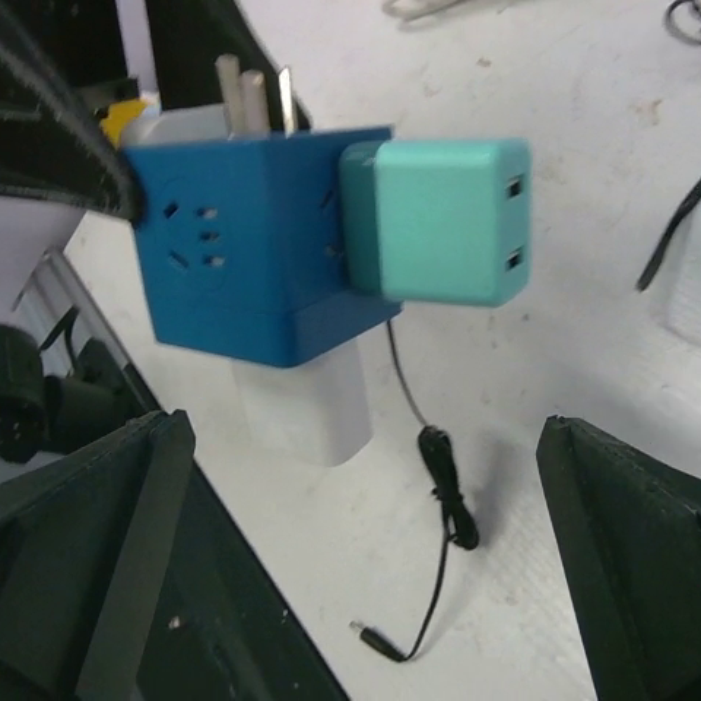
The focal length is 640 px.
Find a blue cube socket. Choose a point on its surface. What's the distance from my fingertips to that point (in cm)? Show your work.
Where the fingertips would meet: pixel (363, 427), depth ≈ 14.9 cm
Blue cube socket: pixel (241, 247), depth ≈ 16.0 cm
Forward = object depth − fingertip depth = 16.0 − 14.9 = 1.1 cm
Right of the fingertips ≈ -3.1 cm
Down from the fingertips ≈ -4.4 cm
Straight-line distance = √(forward² + right² + down²) = √(1.1² + (-3.1)² + (-4.4)²) = 5.5 cm
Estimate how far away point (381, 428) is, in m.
0.382
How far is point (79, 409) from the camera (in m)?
0.496
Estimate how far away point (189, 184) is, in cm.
16.3
